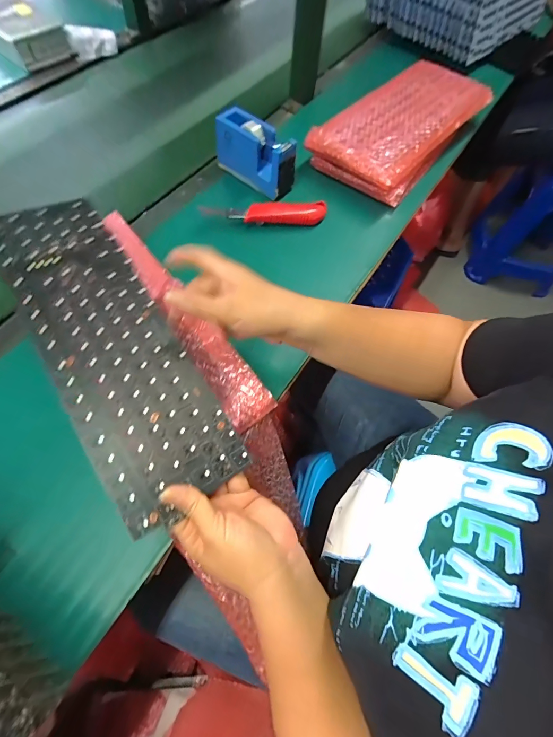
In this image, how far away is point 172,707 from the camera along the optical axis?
2.443 ft

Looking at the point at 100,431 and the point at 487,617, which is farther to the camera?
the point at 100,431

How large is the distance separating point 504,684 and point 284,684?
173mm

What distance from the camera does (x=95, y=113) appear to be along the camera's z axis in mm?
778

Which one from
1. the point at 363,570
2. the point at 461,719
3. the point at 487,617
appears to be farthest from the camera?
the point at 363,570

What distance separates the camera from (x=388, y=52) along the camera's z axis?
0.77 metres

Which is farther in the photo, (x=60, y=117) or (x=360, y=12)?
(x=360, y=12)

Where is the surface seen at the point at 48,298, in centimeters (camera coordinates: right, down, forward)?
(-22.5, -6.9, 33.6)

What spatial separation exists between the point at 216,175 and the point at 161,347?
0.38 meters

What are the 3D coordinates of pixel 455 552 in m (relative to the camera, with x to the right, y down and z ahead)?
(0.113, 0.117, 0.215)

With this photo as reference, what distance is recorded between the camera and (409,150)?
54.0cm

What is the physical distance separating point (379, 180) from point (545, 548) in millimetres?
513

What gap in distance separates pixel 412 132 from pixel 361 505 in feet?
1.94

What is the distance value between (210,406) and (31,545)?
245 mm

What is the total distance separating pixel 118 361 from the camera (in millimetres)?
327

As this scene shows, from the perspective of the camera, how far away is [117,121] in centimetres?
81.0

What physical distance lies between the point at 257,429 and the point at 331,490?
218mm

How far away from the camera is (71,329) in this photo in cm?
32.9

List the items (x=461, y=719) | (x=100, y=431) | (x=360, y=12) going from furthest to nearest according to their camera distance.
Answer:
(x=360, y=12)
(x=100, y=431)
(x=461, y=719)

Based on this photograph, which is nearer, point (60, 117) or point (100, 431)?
point (100, 431)

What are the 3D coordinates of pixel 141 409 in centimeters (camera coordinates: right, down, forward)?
(-12.4, 3.7, 31.2)

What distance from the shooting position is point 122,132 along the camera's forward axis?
0.83 m

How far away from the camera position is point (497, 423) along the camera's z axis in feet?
0.75
